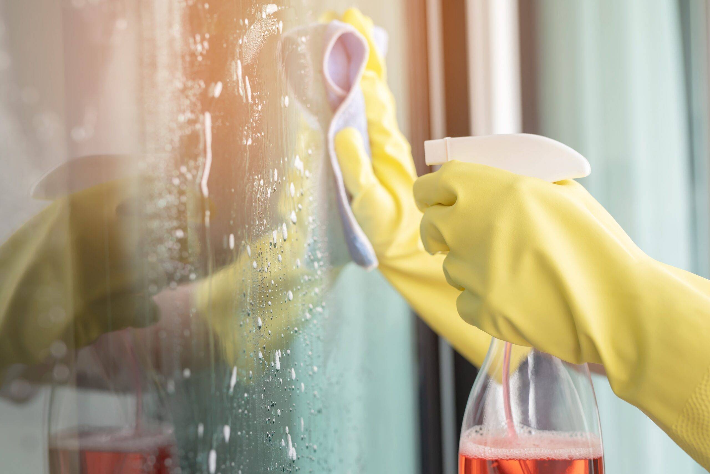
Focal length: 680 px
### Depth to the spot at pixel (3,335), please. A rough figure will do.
about 23 centimetres

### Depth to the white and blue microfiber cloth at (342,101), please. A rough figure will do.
about 48 centimetres

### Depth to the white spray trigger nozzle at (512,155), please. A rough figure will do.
about 36 centimetres

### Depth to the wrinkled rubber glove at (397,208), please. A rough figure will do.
about 51 centimetres

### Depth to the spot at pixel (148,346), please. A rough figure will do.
about 26 centimetres

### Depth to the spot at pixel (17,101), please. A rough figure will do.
about 23 centimetres

